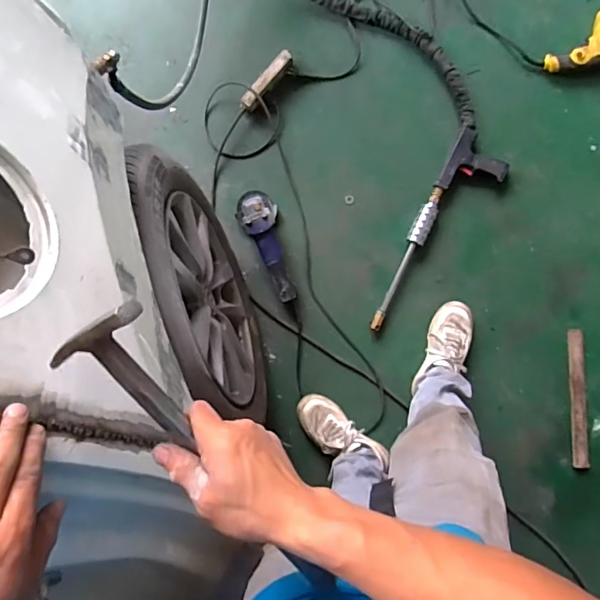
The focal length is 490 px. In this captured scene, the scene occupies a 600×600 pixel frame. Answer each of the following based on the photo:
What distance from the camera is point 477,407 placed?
1.271 m

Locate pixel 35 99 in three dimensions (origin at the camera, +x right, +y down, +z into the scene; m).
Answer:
(-0.275, -0.208, 0.506)

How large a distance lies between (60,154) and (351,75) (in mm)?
987

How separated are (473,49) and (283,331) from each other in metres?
0.931

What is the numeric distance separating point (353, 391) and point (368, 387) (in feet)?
0.130

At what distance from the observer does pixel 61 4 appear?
1.364m

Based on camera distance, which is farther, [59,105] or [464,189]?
[464,189]

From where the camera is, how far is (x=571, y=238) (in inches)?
48.91

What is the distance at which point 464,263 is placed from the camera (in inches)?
49.91

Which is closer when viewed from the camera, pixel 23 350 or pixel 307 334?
pixel 23 350

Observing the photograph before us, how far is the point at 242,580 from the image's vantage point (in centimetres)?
57.5

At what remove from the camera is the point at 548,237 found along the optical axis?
1260 millimetres

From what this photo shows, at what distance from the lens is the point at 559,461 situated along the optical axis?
122.4 cm

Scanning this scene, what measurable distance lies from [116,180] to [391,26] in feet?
3.437

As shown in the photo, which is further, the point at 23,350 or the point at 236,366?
the point at 236,366

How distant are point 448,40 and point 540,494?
121.5 centimetres

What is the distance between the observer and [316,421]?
1227mm

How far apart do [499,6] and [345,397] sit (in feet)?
3.799

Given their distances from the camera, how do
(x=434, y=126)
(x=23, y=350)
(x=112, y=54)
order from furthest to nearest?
(x=434, y=126) → (x=112, y=54) → (x=23, y=350)

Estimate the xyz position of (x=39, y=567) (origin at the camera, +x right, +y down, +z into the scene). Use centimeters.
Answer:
(-18.6, 19.0, 35.6)

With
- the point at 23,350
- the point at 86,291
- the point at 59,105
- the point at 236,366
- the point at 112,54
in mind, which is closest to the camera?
the point at 23,350

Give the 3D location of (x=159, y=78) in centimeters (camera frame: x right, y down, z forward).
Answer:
(-39.0, -61.6, 134.8)

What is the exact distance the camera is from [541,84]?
1.305 m
